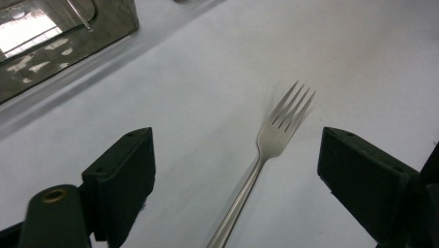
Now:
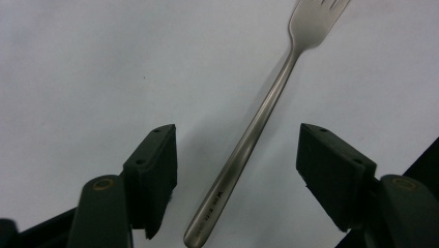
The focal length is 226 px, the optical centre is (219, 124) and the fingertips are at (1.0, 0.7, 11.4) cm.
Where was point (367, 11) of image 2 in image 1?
[310, 134]
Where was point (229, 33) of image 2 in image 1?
[213, 143]
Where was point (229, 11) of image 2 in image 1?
[214, 128]
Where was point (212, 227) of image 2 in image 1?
out of view
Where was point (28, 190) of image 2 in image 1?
out of view
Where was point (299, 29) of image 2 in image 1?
[264, 143]
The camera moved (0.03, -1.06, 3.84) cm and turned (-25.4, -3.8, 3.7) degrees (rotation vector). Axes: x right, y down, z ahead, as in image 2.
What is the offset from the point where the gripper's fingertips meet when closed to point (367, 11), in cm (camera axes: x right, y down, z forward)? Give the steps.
In image 1: (310, 134)
Lens distortion: small
Corrected for the turn = (310, 134) rotated by (25.4, 3.8, -3.7) degrees = (335, 20)
Parallax in x = 335 − 367 = -32 px
Pixels from centre = 335 − 219 = 116 px
Depth = (focal length × move right − pixels from centre × move ahead) ÷ parallax = (226 × 0.03 − 116 × 3.84) ÷ (-32) = (6.78 − 445.44) ÷ (-32) = -438.66 ÷ (-32) = 13.7 cm
Right of the camera = (x − centre x) × depth ÷ focal length = (367 − 219) × 13.7 ÷ 226 = 9.0 cm
Down from the camera = (y − centre y) × depth ÷ focal length = (11 − 124) × 13.7 ÷ 226 = -6.8 cm
From the fingertips = (right, down, depth) − fingertips = (9.0, -6.8, 13.7) − (1.0, 0.7, 11.4) = (8.0, -7.5, 2.3) cm
Between the fingers? no
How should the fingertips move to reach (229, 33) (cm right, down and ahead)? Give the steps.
In image 1: (213, 143)
Lens distortion: small
Corrected for the turn = (213, 143) rotated by (25.4, 3.8, -3.7) degrees = (226, 39)
Parallax in y = 39 − 33 = 6 px, too small to triangulate
Depth by eye ≈ 12.7 cm
Right of the camera = (x − centre x) × depth ÷ focal length = (229 − 219) × 12.7 ÷ 226 = 0.6 cm
Down from the camera = (y − centre y) × depth ÷ focal length = (33 − 124) × 12.7 ÷ 226 = -5.1 cm
From the fingertips = (right, down, depth) − fingertips = (0.6, -5.1, 12.7) − (1.0, 0.7, 11.4) = (-0.4, -5.8, 1.3) cm
Between the fingers? no
